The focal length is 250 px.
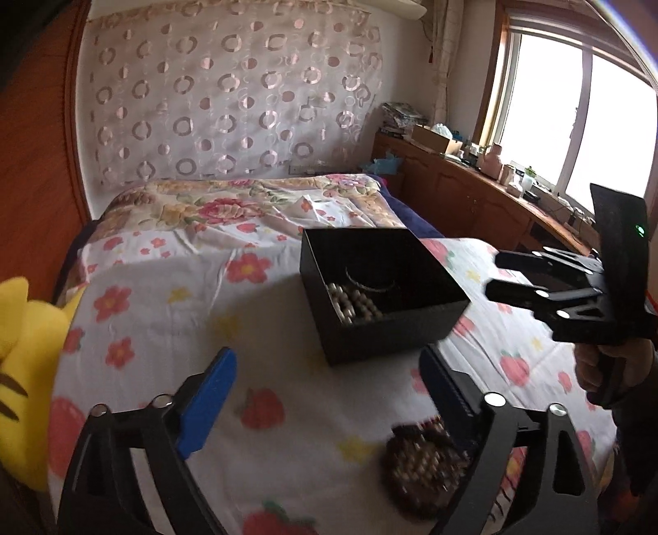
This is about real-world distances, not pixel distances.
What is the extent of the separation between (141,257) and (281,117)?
1.530 metres

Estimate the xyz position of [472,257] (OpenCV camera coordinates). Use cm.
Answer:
(24.7, -3.8, 38.4)

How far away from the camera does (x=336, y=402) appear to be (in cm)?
17.7

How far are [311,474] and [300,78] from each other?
206.8 centimetres

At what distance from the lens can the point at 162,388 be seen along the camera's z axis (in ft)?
0.509

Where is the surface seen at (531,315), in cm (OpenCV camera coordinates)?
(30.9, 5.5, 29.0)

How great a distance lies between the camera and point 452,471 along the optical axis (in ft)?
0.400

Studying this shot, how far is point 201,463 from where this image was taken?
12.1 centimetres

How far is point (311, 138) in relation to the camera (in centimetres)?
178.6

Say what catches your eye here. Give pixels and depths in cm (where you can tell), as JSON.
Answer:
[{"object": "yellow plush toy", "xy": [24, 371]}, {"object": "thin bangle", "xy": [370, 284]}, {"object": "black box", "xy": [395, 333], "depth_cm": 18.9}]

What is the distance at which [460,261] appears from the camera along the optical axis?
36.4cm

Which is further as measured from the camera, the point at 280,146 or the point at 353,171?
the point at 353,171

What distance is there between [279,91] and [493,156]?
154.9 cm

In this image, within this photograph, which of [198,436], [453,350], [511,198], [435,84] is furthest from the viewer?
[435,84]

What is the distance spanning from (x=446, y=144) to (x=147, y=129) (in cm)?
209.2

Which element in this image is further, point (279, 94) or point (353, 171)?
point (353, 171)

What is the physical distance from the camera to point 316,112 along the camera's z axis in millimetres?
1649

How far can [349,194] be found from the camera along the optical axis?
1.176 meters
